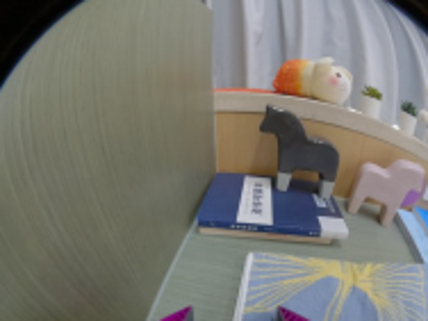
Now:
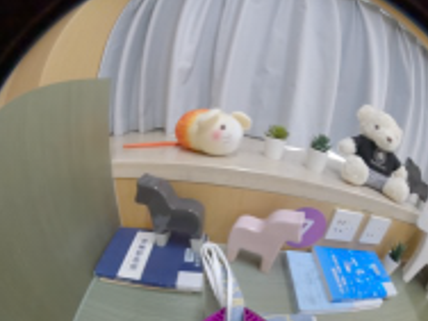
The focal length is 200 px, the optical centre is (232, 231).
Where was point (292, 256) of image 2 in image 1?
[401, 213]
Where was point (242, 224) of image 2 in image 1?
[371, 169]
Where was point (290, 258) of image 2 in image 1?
[401, 215]
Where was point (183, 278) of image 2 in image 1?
[326, 224]
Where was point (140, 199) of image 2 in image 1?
[266, 128]
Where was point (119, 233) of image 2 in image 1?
[219, 178]
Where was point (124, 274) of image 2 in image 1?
[245, 219]
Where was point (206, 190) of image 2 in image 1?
[330, 131]
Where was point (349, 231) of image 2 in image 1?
out of view
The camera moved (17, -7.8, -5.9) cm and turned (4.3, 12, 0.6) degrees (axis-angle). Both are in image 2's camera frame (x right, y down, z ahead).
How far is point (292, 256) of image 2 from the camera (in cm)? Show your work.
In image 1: (401, 213)
Lens distortion: too large to triangulate
Depth ≈ 47.1 cm
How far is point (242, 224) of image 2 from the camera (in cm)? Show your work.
In image 1: (371, 169)
Lens distortion: too large to triangulate
Depth ≈ 39.9 cm
